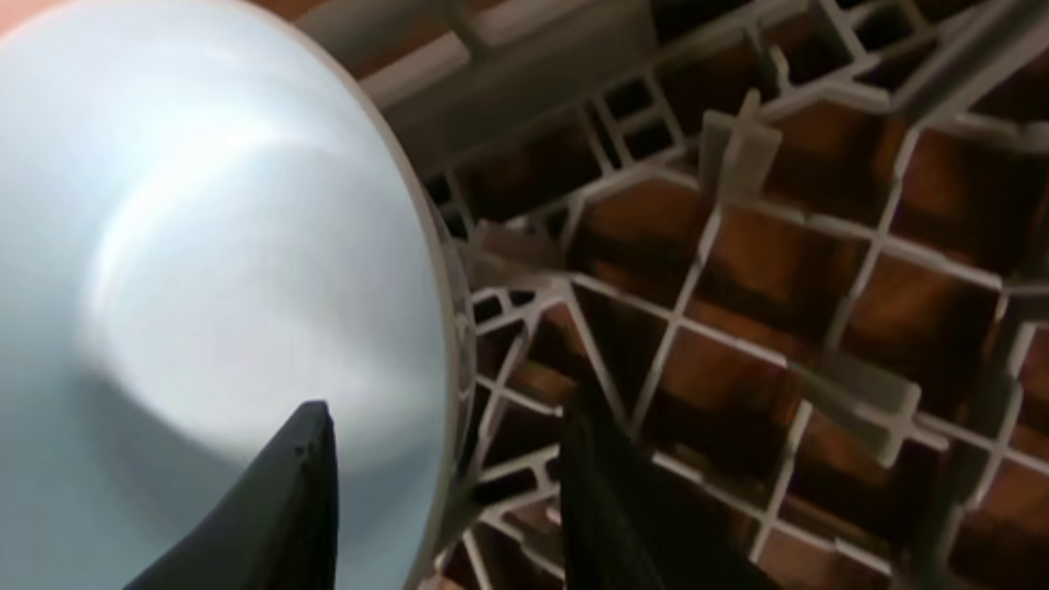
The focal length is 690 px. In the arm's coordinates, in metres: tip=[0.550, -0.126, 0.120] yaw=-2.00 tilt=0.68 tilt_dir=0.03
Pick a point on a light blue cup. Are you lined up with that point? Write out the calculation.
Light blue cup: at (147, 268)
Where the gripper would land if lowered straight down: (589, 388)
Offset right in the picture ≈ -0.080 m
Offset up in the picture ≈ 0.029 m
Picture right, in the arm's axes = (cos(yaw), sin(yaw)) = (cos(-2.00), sin(-2.00)) = (-0.416, -0.909)
Picture up, in the arm's axes = (-sin(yaw), cos(yaw)) = (0.909, -0.416)
Move = offset right × picture right + offset up × picture up = -0.080 × (-0.416, -0.909) + 0.029 × (0.909, -0.416) = (0.060, 0.061) m
Goal = tip + move = (0.550, -0.126) + (0.060, 0.061) = (0.610, -0.065) m
Length of the move = √(0.060² + 0.061²) = 0.086 m
Lined up (within 0.02 m)? 0.086 ≥ 0.02, so no
